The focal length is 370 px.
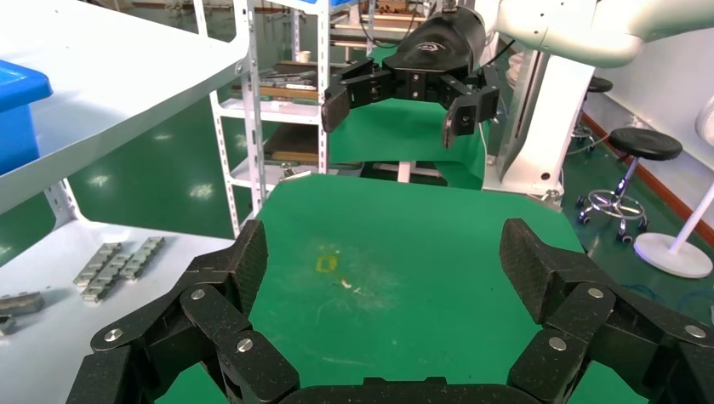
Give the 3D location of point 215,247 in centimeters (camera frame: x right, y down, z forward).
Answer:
(-30.0, 9.8, 78.4)

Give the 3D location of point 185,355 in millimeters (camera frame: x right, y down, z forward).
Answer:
(-48, 44, 103)

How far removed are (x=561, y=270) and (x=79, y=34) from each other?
2.293 ft

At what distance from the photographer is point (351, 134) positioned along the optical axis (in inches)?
60.23

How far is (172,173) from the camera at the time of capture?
2484 millimetres

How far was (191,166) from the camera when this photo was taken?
2587mm

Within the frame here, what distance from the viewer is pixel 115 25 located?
573 millimetres

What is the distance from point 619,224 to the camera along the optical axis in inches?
89.39

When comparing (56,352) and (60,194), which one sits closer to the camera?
(56,352)

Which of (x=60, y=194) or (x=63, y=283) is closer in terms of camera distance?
(x=63, y=283)

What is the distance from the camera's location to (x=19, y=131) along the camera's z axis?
0.29m

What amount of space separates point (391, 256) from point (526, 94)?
1.36m

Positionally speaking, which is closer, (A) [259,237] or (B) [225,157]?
(A) [259,237]

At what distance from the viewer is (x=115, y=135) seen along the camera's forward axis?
376mm

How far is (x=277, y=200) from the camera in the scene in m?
0.73

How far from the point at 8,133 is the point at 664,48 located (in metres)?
3.53

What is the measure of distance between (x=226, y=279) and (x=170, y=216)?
7.344 ft

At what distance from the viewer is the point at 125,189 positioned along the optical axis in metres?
2.31

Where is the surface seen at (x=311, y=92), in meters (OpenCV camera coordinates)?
(-0.201, -0.490, 1.659)

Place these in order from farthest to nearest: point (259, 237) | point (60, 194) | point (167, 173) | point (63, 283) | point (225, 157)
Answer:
point (167, 173)
point (225, 157)
point (60, 194)
point (63, 283)
point (259, 237)

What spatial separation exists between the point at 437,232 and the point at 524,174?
1351 mm

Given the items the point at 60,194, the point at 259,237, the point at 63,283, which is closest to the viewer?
the point at 259,237

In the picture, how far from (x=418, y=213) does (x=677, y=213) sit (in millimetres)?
2566
